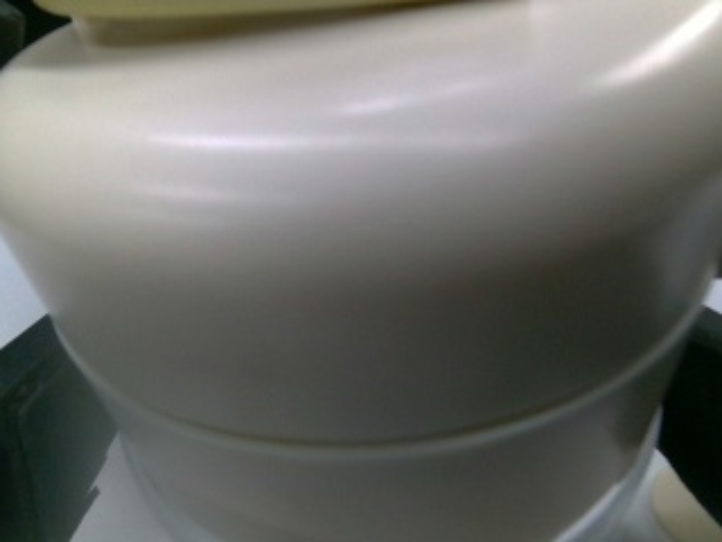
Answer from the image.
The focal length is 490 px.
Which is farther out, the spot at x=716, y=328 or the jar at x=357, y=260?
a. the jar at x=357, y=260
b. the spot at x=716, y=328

b

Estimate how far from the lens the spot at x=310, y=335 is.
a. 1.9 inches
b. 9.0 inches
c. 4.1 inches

a

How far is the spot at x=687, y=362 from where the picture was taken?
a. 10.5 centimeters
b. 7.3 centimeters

b

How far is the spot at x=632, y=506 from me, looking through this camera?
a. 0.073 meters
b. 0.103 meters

b

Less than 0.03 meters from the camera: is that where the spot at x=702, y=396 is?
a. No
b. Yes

a

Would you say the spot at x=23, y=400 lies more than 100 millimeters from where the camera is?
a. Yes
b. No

b

